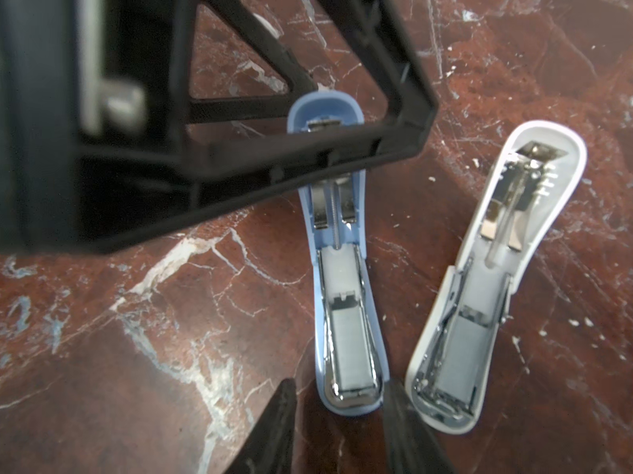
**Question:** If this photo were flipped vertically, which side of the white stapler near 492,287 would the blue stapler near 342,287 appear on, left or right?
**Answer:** left

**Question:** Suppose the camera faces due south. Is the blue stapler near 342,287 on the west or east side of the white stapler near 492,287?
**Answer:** east

